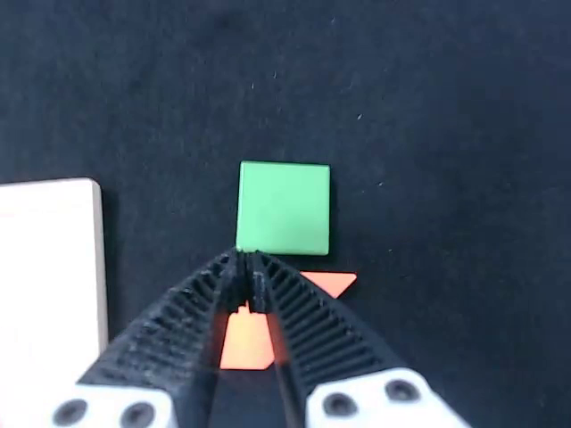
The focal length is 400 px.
- i need the depth for the spot at [434, 351]
- 15.9 cm.
- i need the depth for the spot at [117, 133]
- 17.1 cm.
- i need the depth for the spot at [529, 277]
- 16.7 cm.
- i need the depth for the spot at [554, 349]
- 16.1 cm.
